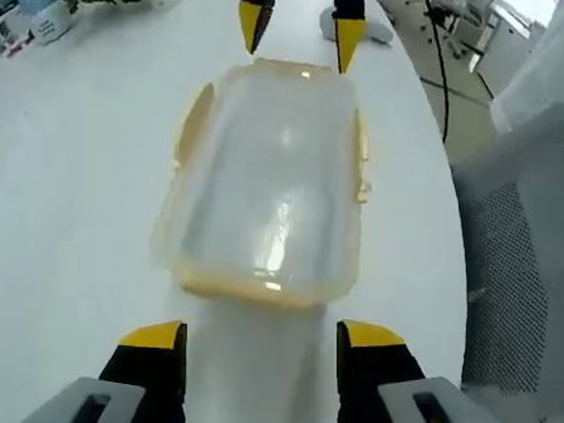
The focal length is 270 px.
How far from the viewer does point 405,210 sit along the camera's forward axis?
0.236 meters

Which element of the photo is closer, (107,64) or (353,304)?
(353,304)

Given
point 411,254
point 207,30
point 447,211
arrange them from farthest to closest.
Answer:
point 207,30 > point 447,211 > point 411,254

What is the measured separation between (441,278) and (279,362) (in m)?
0.160

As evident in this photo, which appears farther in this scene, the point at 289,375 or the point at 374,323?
the point at 374,323

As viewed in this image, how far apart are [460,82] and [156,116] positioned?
258.5 centimetres

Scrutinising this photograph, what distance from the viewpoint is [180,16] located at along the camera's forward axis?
382 mm

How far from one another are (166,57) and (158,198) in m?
0.243

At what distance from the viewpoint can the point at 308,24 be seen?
38.4 cm

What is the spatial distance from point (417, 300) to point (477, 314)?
97 mm

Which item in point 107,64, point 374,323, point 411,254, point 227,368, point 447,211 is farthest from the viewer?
point 107,64

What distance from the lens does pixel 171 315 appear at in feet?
0.584

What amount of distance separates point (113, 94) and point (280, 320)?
334 mm

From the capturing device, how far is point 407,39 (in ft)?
6.631

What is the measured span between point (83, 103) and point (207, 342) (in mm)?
340

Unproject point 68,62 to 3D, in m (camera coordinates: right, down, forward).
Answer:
(-0.403, -0.278, 0.319)

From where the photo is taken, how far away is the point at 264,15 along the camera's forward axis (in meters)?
0.167

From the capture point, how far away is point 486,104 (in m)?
1.736

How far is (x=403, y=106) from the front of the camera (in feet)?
1.002

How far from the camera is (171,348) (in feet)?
0.270

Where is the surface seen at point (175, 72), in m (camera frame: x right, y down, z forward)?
(-0.141, -0.184, 0.298)

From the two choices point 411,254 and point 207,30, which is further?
point 207,30

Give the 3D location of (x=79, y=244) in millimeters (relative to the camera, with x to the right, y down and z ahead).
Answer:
(-184, 32, 191)
